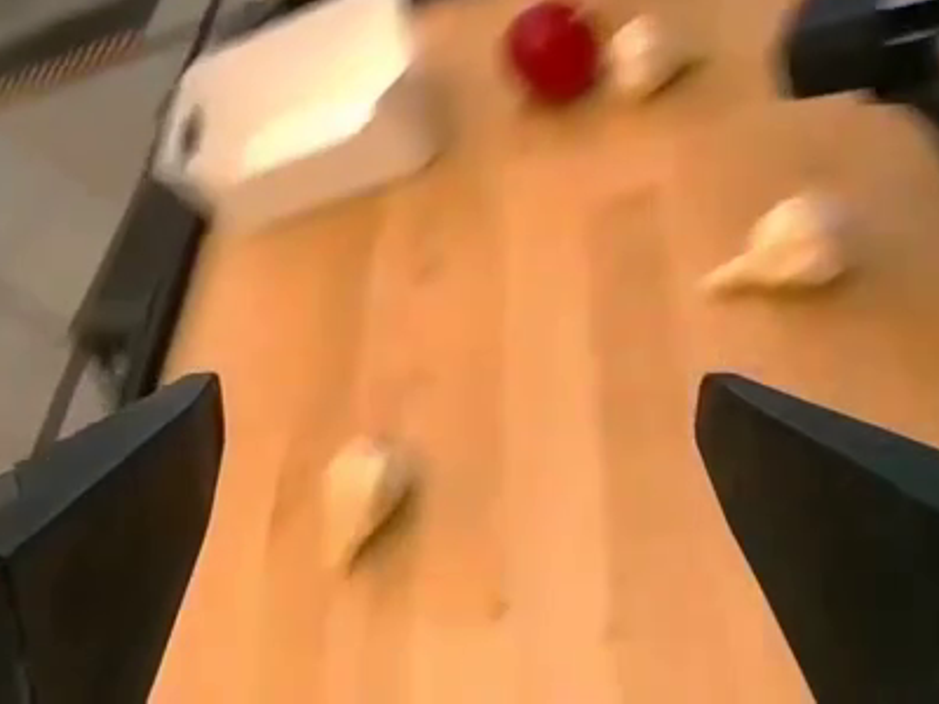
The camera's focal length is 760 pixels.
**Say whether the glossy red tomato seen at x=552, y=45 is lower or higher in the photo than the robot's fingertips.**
The glossy red tomato seen at x=552, y=45 is higher in the photo.

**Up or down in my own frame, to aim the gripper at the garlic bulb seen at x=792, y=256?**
The gripper should go down.

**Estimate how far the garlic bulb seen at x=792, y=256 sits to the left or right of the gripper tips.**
I'd say 7.1 inches to the right.

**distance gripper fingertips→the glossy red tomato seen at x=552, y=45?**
Close to 17.6 inches.

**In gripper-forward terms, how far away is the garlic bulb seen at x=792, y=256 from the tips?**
9.8 inches from the fingertips.

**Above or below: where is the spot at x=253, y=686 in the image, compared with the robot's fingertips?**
In the image, the spot at x=253, y=686 is below the robot's fingertips.

